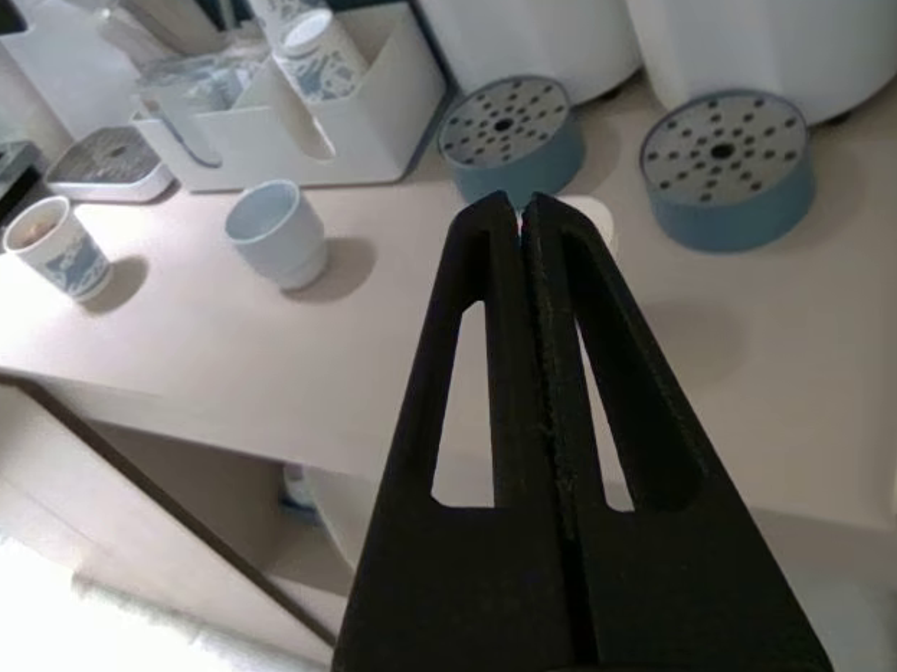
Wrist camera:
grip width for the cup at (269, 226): 2.8 in
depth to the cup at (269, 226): 33.0 in
